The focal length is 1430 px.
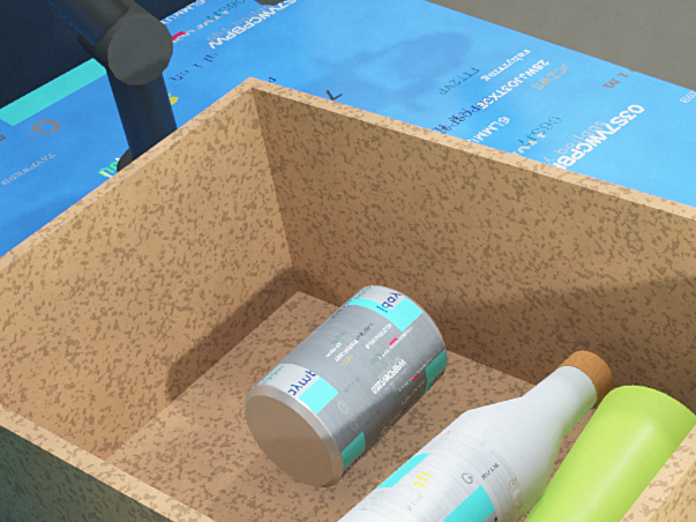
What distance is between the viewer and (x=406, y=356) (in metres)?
0.839

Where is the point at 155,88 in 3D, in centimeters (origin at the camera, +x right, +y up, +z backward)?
(-14.3, 12.8, -106.9)

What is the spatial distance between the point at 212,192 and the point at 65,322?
13.1cm

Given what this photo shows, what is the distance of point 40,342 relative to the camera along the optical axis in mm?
830

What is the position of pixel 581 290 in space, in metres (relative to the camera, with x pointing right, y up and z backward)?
(0.133, -0.017, -0.815)

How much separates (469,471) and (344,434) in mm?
121

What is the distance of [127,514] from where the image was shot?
0.651 meters

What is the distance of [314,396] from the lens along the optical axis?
2.636 ft

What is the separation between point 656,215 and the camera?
744 mm

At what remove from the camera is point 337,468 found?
2.661 ft

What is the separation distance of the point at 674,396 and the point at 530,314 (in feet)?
0.324

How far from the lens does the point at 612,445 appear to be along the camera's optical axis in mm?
746

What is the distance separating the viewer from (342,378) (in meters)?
0.815

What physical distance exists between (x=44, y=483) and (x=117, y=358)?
194 mm

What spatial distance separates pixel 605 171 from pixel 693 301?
1.046 ft

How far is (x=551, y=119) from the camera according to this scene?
1.137 meters

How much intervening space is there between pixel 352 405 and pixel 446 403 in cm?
10.2

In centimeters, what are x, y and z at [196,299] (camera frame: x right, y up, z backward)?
(-9.7, -2.5, -92.6)
